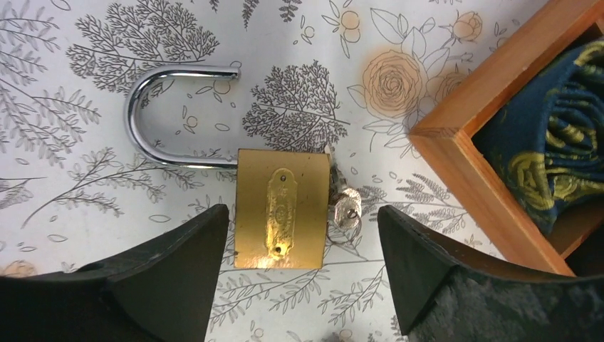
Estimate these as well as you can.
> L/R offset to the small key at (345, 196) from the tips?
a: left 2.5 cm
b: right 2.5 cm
b: right 2.5 cm
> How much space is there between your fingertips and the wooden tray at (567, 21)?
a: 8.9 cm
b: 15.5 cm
b: 15.5 cm
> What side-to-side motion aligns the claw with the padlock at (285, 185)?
Left 0.9 cm
